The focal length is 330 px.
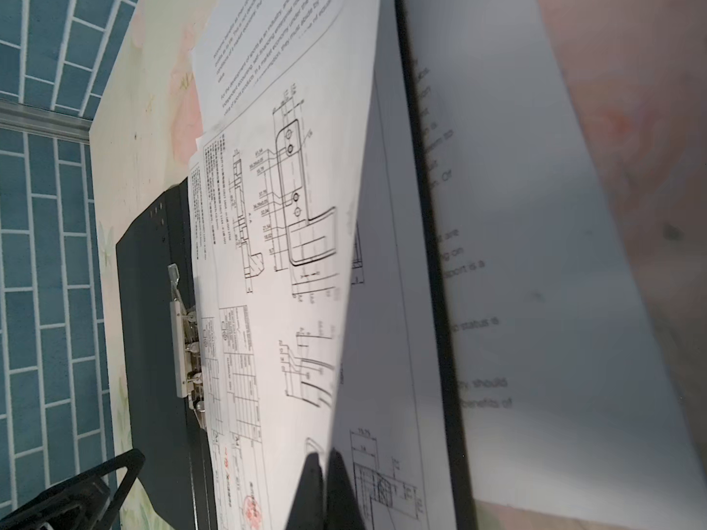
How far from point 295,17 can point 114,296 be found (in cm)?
47.2

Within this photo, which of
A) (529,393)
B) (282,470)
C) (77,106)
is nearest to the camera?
(529,393)

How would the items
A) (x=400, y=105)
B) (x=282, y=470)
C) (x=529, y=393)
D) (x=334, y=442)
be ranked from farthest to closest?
(x=282, y=470) → (x=334, y=442) → (x=400, y=105) → (x=529, y=393)

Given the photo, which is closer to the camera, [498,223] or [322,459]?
[498,223]

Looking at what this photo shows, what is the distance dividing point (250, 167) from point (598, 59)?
0.166 m

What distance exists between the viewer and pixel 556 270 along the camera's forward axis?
10.4 centimetres

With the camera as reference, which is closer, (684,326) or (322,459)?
(684,326)

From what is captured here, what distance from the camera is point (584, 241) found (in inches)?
3.95

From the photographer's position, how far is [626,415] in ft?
0.309

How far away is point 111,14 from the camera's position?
39.9 cm

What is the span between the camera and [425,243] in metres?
0.131

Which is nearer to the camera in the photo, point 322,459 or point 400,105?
point 400,105

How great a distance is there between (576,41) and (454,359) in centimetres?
9.7

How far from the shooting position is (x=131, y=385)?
40.6 cm

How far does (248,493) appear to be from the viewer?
0.209 m

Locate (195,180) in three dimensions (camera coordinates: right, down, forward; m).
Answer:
(-0.131, -0.064, 0.260)

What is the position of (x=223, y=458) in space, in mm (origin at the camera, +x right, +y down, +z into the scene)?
(-99, 138, 232)

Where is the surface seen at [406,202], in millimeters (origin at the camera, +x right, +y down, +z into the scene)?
(20, -23, 134)

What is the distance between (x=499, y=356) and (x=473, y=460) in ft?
0.123

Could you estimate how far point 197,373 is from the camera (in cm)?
25.3

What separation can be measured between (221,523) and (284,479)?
0.114 m

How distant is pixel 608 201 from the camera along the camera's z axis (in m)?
0.097

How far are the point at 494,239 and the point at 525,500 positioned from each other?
80 millimetres
